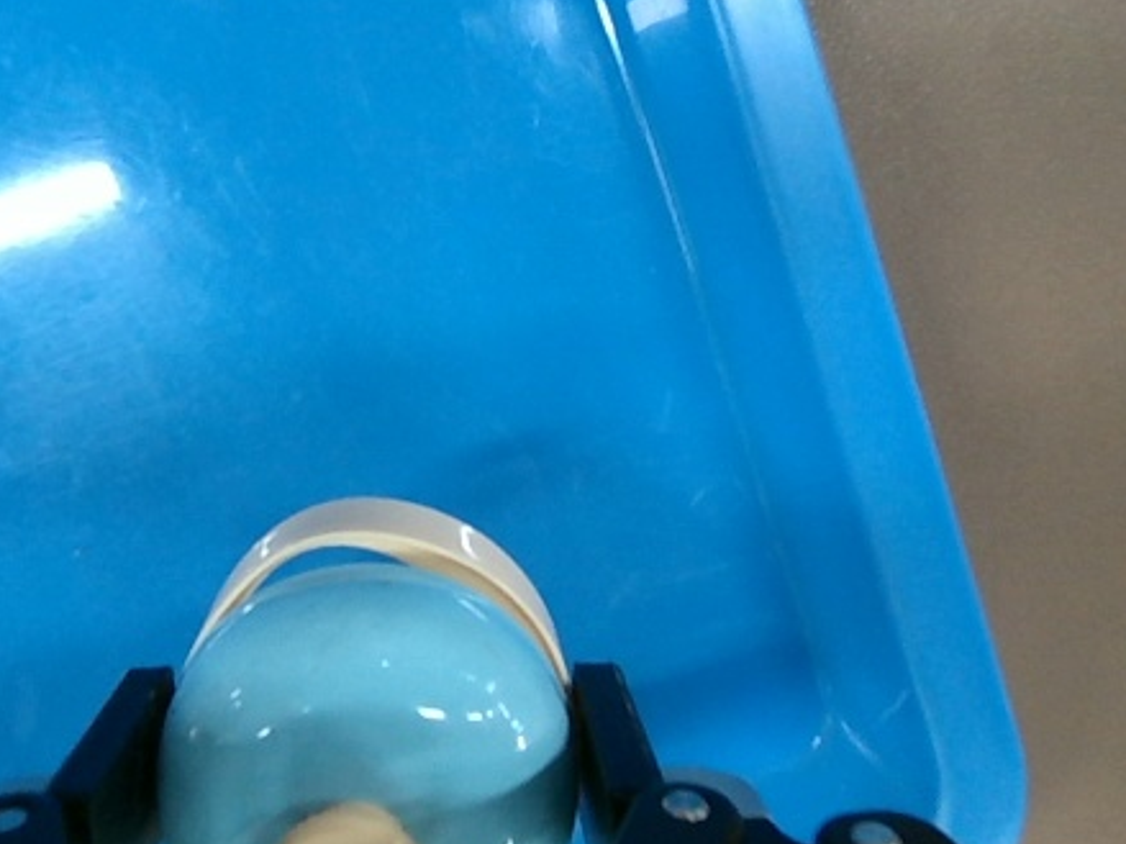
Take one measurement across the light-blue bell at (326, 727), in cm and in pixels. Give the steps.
Real span ≈ 5.4 cm
Endpoints: (165, 727), (573, 727)
Apparent span = 573 − 165 = 408 px
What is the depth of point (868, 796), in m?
0.177
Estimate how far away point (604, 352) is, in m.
0.186
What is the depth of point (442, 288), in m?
0.187
